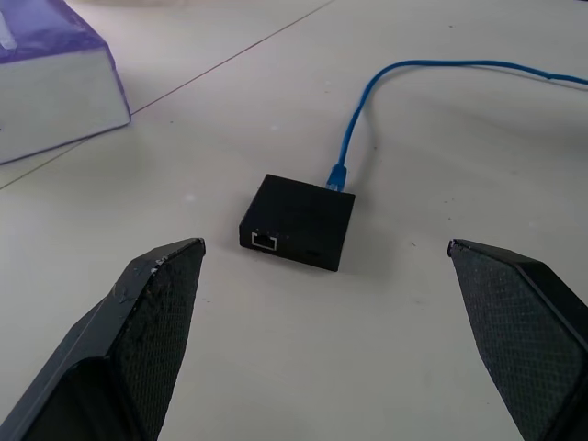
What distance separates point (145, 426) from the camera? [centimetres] 6.5 centimetres
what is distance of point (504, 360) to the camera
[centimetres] 7.6 centimetres
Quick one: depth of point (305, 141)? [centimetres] 26.8 centimetres
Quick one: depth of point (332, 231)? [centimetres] 19.2 centimetres
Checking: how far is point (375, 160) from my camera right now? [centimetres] 25.7 centimetres
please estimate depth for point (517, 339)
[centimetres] 7.2 centimetres
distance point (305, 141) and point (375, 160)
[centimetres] 5.3 centimetres
